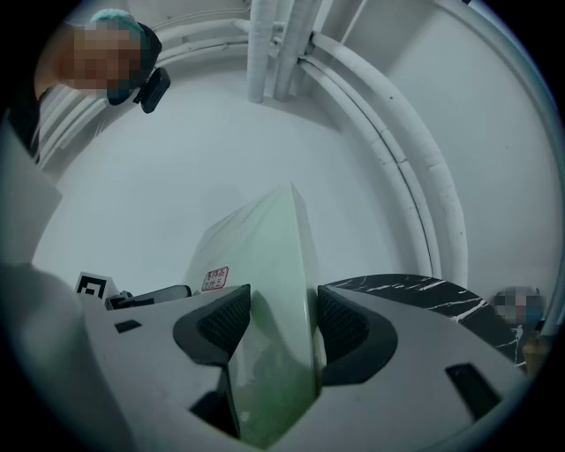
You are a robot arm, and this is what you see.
What's the z-distance of point (205, 129) from the camera? Give it in inches. Leave out the unit.
=> 25.2
Please report the distance between the lens and point (252, 185). Give it in inches. Leave out the unit.
=> 25.4
For this photo, is point (177, 287) or point (392, 169) closer to the camera?
=> point (177, 287)
Roughly how far is point (342, 110) from point (392, 169) in the actual scene? Give it in inches. Leave out the unit.
=> 23.5
dist point (297, 169) to point (380, 272)? Give it in inches. Leave out the unit.
=> 32.0
